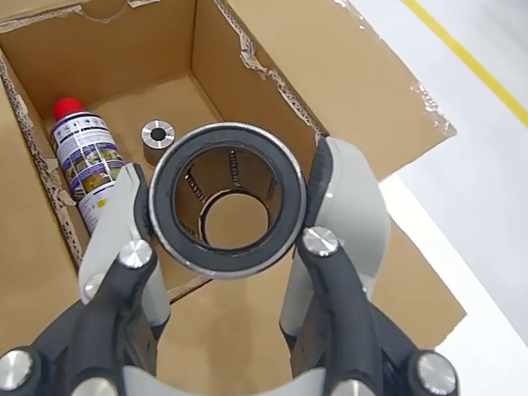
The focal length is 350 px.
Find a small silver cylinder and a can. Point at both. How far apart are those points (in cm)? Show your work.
Small silver cylinder: at (159, 135), depth ~ 42.3 cm
Can: at (91, 159), depth ~ 36.8 cm
Offset across the image ~ 6.7 cm
Depth offset = 42.3 - 36.8 = 5.5 cm
Distance = sqrt(offset across the image**2 + depth offset**2) = sqrt(6.7**2 + 5.5**2) = 8.7 cm
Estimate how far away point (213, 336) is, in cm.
22.7
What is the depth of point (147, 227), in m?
0.107
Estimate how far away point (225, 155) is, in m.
0.118
